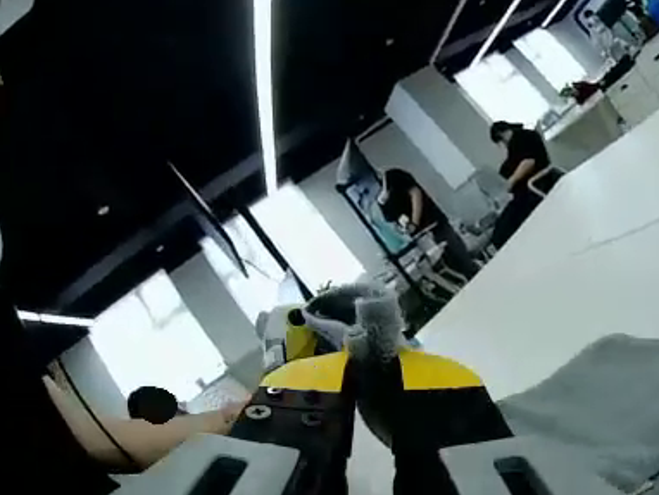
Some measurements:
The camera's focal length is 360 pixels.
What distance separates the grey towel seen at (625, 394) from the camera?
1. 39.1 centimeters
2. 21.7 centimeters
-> 2
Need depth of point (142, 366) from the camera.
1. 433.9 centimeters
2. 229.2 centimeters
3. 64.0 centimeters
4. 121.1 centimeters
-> 1
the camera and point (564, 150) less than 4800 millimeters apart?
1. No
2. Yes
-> 2
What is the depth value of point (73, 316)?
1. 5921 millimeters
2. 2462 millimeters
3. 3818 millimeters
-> 3
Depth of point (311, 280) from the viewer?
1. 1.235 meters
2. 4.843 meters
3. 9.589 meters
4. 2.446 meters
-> 2
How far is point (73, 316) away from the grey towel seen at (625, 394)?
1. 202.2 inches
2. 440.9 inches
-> 1
